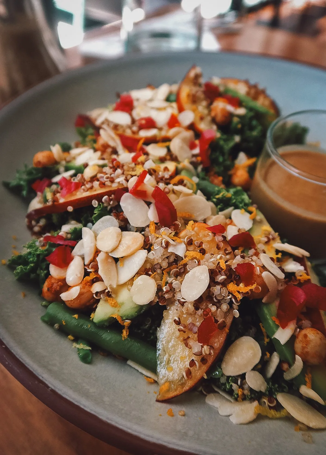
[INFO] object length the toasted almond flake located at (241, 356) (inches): 0.8
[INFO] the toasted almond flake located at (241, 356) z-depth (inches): 7.6
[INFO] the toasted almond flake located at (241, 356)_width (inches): 0.5
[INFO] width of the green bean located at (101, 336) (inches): 0.3
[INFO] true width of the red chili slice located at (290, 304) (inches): 0.4
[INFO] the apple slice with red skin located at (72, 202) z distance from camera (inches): 9.1
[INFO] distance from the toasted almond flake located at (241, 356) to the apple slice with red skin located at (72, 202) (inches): 4.5
